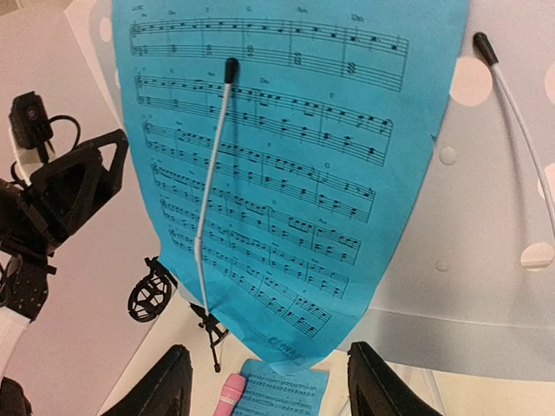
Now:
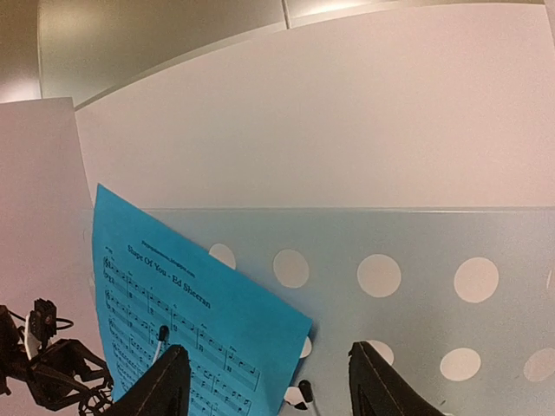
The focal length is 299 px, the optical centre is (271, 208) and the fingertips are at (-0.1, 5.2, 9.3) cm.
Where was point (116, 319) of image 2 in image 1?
[153, 112]
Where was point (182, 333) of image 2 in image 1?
[262, 52]
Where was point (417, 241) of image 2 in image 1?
out of view
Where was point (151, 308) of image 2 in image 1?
[208, 46]
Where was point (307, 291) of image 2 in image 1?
out of view
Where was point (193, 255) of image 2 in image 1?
out of view
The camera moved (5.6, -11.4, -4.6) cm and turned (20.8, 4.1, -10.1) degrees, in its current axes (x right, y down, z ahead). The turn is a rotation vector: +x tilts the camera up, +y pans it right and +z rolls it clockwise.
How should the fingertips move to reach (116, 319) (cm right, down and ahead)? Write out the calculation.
Same point in image 1: (153, 112)
Lens distortion: too large to triangulate
Depth ≈ 25.3 cm
Right of the camera ≈ -15.2 cm
Down from the camera ≈ 10.9 cm
Offset = (right, down, depth) − fingertips = (-15.2, 10.9, 25.3) − (-0.1, 5.2, 9.3) = (-15.1, 5.7, 16.0) cm
If I closed now, would that point be between the fingertips? no
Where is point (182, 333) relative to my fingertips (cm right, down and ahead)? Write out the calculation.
Same point in image 1: (262, 52)
Lens distortion: too large to triangulate
Depth ≈ 19.5 cm
Right of the camera ≈ -6.4 cm
Down from the camera ≈ 8.9 cm
Offset = (right, down, depth) − fingertips = (-6.4, 8.9, 19.5) − (-0.1, 5.2, 9.3) = (-6.3, 3.7, 10.2) cm
If I closed now, would that point be between the fingertips? no
